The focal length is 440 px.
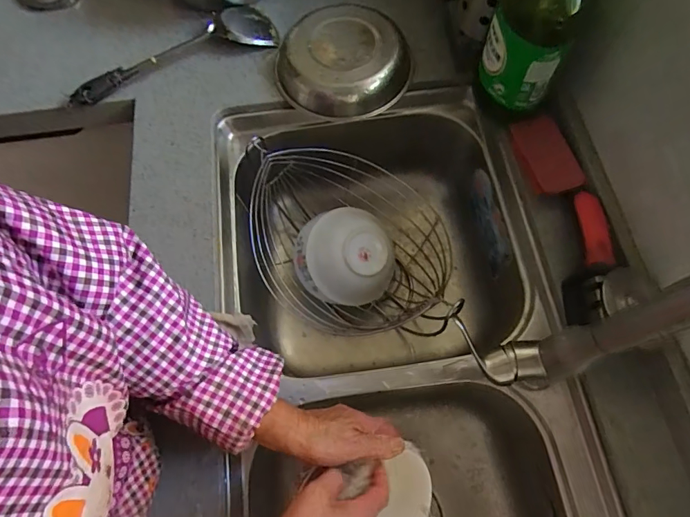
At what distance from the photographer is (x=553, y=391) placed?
1.649ft

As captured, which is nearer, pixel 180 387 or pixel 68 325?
pixel 68 325

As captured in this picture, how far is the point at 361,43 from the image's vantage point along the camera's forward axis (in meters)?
0.628

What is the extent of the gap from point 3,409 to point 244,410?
0.200m

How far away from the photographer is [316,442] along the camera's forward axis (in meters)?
0.409

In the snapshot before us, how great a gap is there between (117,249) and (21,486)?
17.6 centimetres

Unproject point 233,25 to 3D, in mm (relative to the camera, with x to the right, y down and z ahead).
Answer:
(-172, -359, 678)

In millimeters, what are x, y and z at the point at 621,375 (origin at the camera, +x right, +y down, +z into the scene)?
(293, 124, 465)

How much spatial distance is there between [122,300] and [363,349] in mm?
427

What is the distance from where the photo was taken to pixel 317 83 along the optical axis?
2.081 ft

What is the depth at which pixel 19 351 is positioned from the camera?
0.232m

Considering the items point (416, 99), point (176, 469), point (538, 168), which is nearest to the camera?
point (176, 469)

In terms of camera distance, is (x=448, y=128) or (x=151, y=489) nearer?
(x=151, y=489)

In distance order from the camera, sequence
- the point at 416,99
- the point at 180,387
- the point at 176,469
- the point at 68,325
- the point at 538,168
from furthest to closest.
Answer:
the point at 416,99, the point at 538,168, the point at 176,469, the point at 180,387, the point at 68,325

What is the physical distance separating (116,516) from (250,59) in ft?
2.043

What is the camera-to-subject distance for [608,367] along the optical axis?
47.2 centimetres

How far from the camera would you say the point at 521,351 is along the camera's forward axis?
45.2cm

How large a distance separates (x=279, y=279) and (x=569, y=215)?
42.4 centimetres

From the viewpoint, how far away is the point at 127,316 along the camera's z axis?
35.2 centimetres

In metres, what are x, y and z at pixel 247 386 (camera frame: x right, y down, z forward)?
(-0.085, 0.112, 0.385)

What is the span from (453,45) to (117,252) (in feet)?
1.945

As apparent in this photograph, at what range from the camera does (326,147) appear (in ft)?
2.256

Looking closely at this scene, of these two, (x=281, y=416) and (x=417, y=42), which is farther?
(x=417, y=42)
